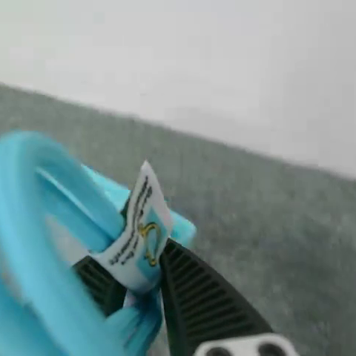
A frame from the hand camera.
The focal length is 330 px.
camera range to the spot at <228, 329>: 83 mm
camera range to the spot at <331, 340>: 338 mm
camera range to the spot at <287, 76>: 344 mm
